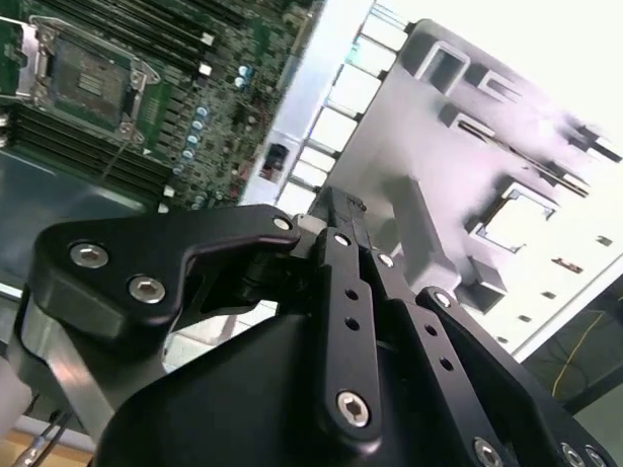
please estimate depth for pixel column 493, row 235
A: 38.3 centimetres B: 132.0 centimetres C: 71.1 centimetres D: 244.9 centimetres
=> A
please estimate depth for pixel column 164, row 36
A: 16.0 centimetres B: 57.6 centimetres C: 8.5 centimetres D: 30.4 centimetres
=> D
please estimate depth for pixel column 609, row 155
A: 112.2 centimetres B: 17.6 centimetres C: 60.5 centimetres D: 32.6 centimetres
=> D
please estimate depth for pixel column 457, row 381
A: 2.0 centimetres B: 4.0 centimetres C: 16.5 centimetres D: 8.1 centimetres
=> D
please estimate depth for pixel column 415, row 299
A: 5.8 centimetres B: 8.5 centimetres C: 12.2 centimetres D: 4.0 centimetres
=> C
